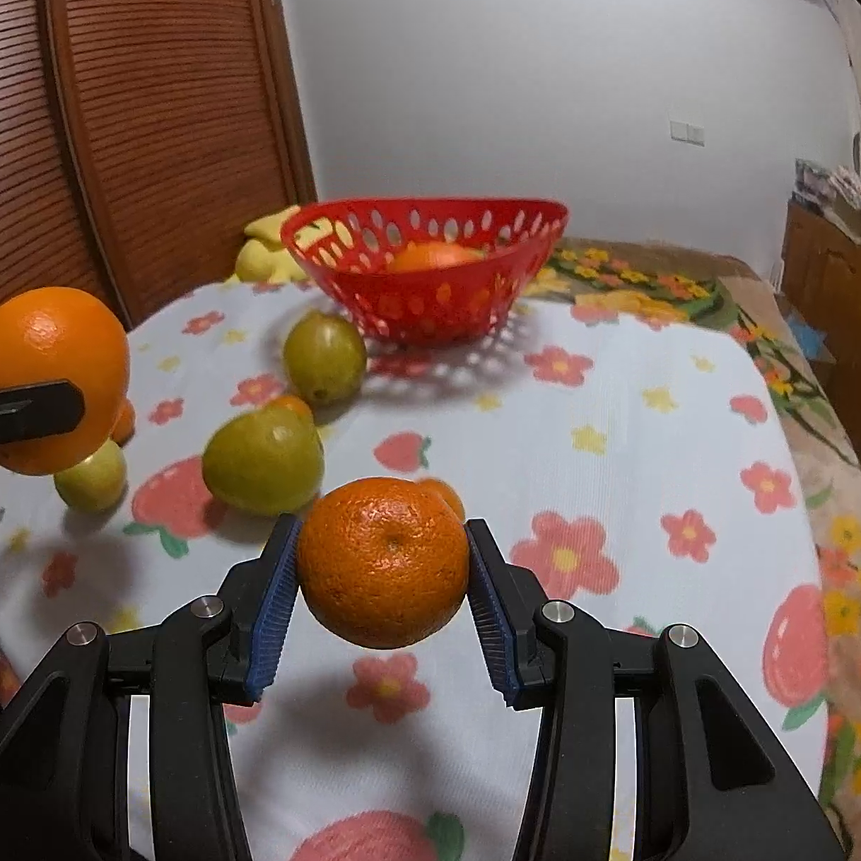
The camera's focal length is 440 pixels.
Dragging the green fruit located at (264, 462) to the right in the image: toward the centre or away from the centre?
toward the centre
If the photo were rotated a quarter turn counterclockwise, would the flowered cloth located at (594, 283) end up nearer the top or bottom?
top
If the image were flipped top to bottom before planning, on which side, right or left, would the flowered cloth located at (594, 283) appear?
right
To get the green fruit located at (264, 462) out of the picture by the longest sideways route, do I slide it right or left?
right
